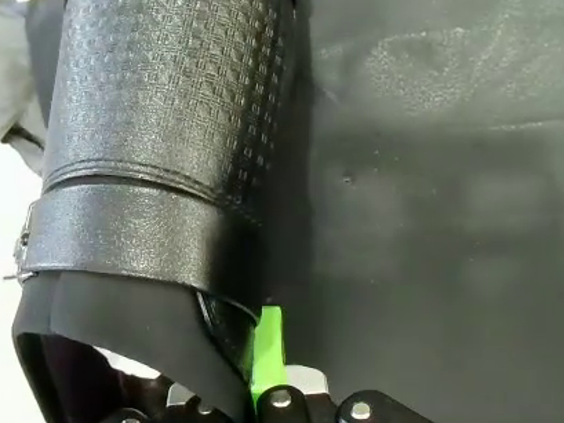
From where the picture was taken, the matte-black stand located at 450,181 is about 0.167 metres away.
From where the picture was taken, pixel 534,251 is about 0.162 metres away.
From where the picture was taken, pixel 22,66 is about 0.589 metres away.
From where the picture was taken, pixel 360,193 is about 0.179 metres away.
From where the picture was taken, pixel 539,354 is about 0.169 metres away.
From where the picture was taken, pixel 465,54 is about 0.156 metres away.
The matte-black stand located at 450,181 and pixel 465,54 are 0.044 metres apart.
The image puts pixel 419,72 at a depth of 0.162 metres.
